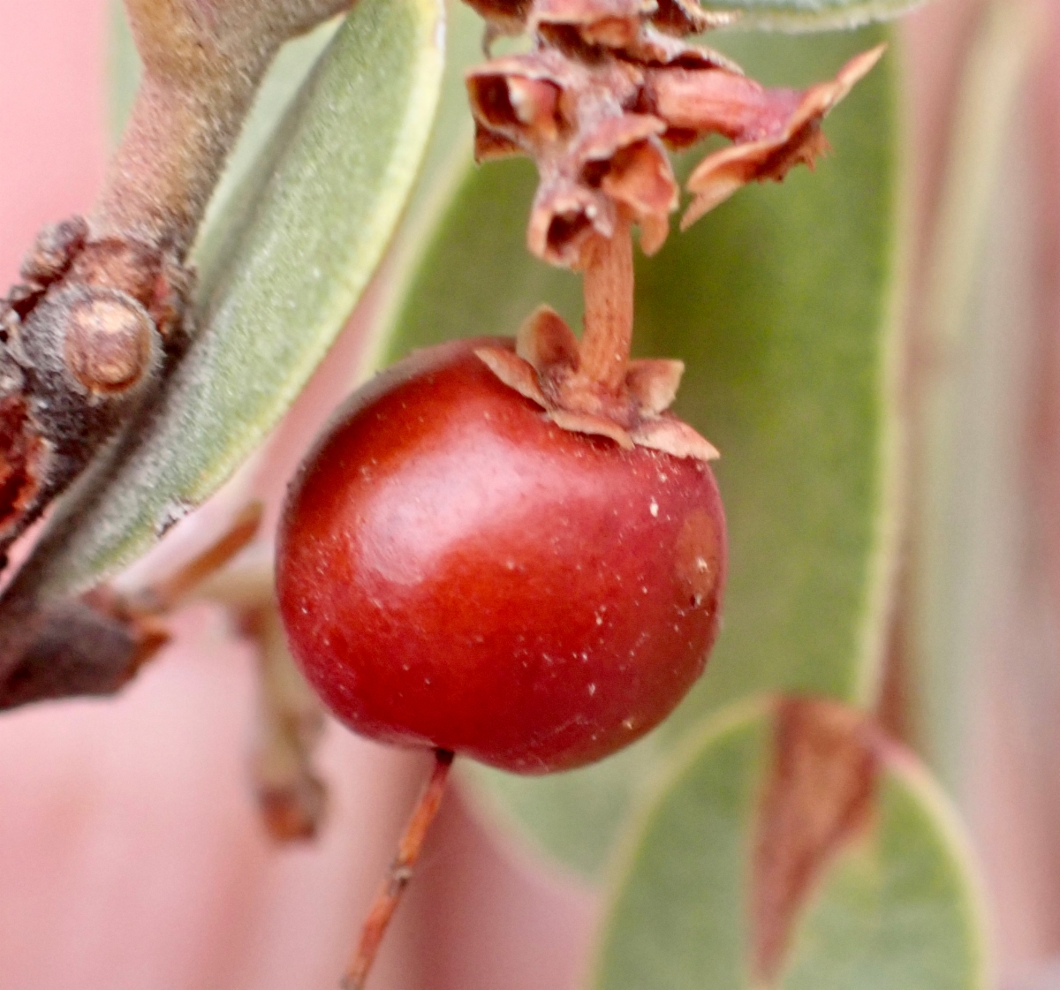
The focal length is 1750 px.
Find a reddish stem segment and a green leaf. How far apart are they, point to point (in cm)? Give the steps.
Reddish stem segment: at (609, 307), depth ≈ 3.0 cm
Green leaf: at (745, 391), depth ≈ 4.5 cm
Gap across the image ≈ 0.4 cm
Depth gap = 4.5 − 3.0 = 1.5 cm
Distance = √(gap across the image² + depth gap²) = √(0.4² + 1.5²) = 1.6 cm
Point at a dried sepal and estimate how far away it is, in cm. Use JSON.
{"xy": [587, 397], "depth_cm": 3.1}
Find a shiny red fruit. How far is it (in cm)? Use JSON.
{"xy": [496, 572], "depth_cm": 2.9}
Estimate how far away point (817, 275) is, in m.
0.04
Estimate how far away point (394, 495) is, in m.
0.03
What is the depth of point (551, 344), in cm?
3.2
